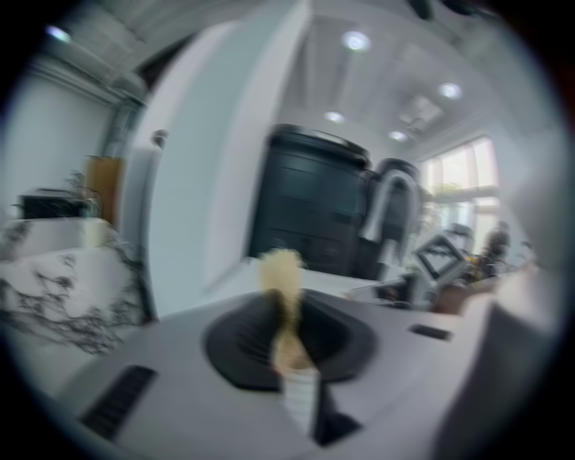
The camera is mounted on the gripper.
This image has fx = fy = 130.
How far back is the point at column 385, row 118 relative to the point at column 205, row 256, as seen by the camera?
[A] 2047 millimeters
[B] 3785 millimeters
[B] 3785 millimeters
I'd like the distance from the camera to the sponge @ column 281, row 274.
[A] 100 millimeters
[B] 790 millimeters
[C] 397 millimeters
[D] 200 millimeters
[A] 100 millimeters
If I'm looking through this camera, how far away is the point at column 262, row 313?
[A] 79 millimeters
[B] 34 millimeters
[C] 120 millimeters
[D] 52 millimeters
[A] 79 millimeters
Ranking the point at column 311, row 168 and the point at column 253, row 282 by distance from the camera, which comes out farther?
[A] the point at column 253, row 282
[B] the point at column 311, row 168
[B] the point at column 311, row 168
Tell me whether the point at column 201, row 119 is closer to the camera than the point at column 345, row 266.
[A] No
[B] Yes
[B] Yes
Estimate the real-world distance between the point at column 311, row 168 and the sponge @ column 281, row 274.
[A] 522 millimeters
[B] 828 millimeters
[A] 522 millimeters
